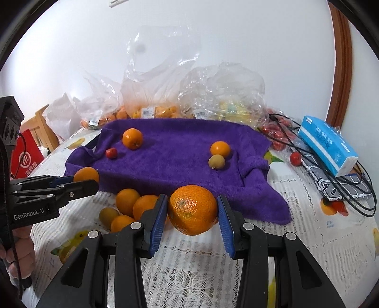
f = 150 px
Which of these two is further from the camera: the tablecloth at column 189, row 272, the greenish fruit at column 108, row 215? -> The greenish fruit is farther.
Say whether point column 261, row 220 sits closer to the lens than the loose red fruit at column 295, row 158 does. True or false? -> true
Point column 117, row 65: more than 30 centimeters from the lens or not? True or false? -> true
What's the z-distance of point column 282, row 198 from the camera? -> The camera is 15.4 centimeters from point column 282, row 198.
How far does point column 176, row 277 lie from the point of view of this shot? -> About 10.8 centimeters from the camera.
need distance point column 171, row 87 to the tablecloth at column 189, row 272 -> Estimated: 37.4 centimeters.
